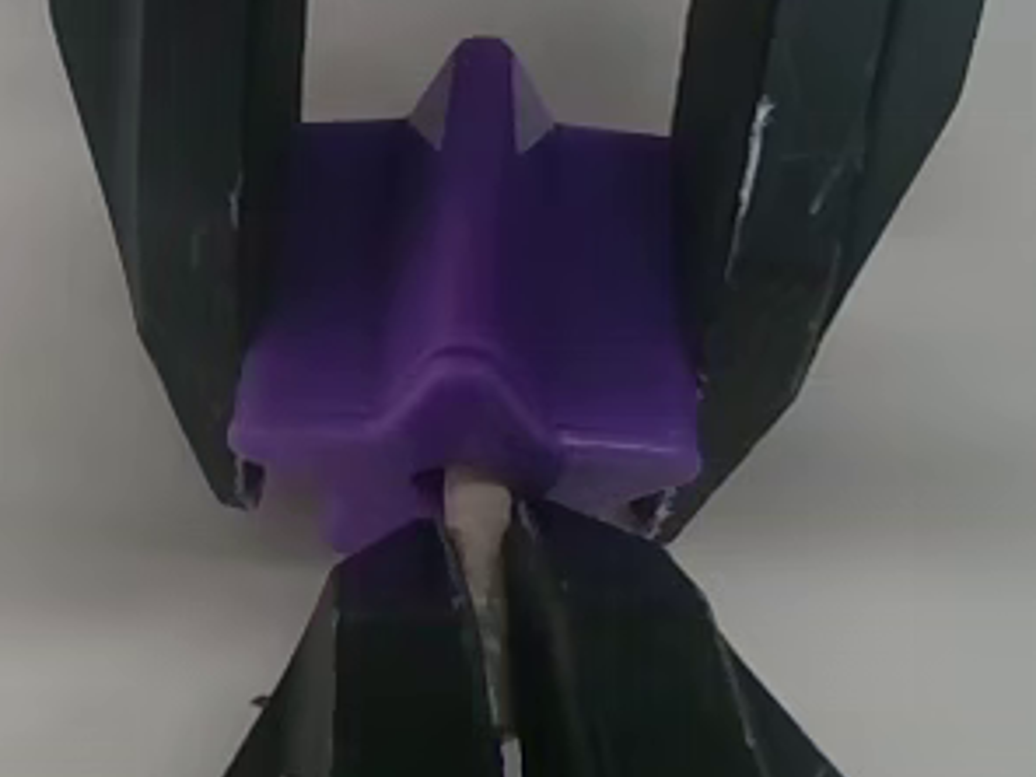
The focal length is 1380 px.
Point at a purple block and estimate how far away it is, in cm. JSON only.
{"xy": [474, 309], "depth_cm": 8.4}
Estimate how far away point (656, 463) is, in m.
0.088
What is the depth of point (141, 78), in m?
0.082
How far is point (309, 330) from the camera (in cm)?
9.1
